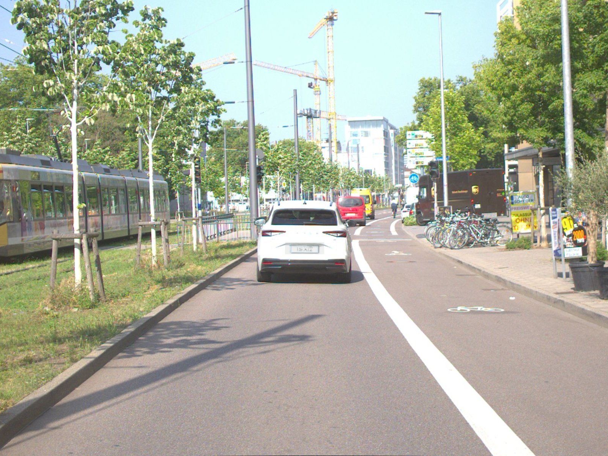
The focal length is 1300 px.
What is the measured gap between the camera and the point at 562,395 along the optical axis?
10396 mm

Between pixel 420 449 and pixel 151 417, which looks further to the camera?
pixel 151 417

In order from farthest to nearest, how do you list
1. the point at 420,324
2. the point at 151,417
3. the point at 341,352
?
the point at 420,324
the point at 341,352
the point at 151,417

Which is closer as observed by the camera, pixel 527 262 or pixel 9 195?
pixel 527 262

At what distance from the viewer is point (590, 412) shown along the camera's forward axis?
9609 millimetres

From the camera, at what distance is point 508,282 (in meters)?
25.2

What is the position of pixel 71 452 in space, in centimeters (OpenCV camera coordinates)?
(-143, 137, 802)

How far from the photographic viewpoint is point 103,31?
62.9ft

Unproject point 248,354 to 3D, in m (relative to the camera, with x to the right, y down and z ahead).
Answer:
(-0.56, 1.27, 13.20)

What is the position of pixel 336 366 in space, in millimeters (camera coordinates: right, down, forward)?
(310, 1301, 12345)

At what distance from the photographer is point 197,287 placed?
22485mm

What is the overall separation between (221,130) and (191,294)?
64.0 feet

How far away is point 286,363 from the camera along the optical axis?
12.5 meters

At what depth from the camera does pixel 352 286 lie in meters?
24.3

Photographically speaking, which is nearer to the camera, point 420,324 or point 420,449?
point 420,449

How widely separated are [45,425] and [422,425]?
8.55 ft

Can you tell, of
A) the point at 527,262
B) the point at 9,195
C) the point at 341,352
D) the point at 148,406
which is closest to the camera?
the point at 148,406

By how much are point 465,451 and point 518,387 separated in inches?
114

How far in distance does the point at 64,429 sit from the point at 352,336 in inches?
265

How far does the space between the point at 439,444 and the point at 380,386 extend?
106 inches

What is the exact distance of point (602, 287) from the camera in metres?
19.7

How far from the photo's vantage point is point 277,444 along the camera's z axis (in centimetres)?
831

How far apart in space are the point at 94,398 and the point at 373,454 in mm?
3048
